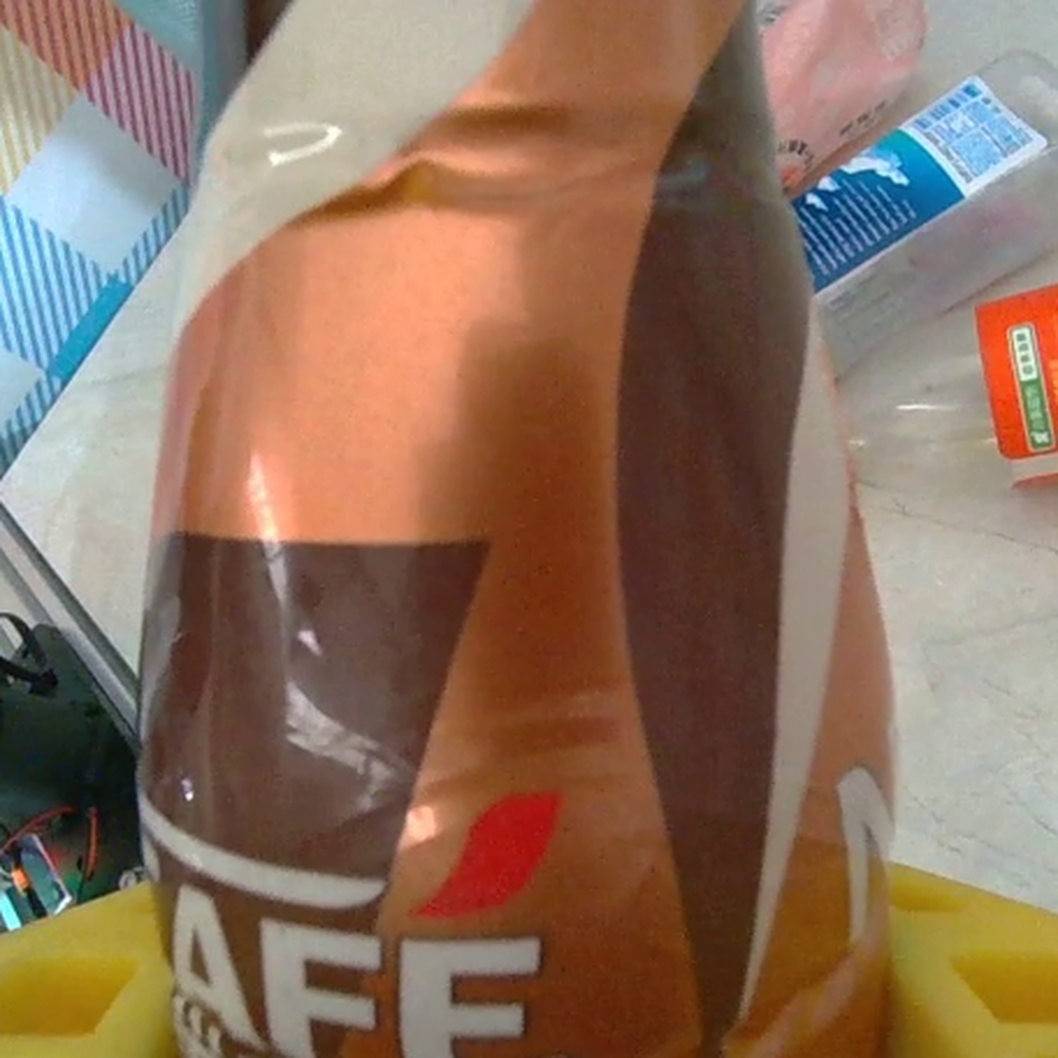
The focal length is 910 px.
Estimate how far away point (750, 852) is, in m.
0.06
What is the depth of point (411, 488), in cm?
5.3
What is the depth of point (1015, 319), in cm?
26.2
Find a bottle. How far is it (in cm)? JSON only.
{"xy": [513, 671], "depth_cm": 5.2}
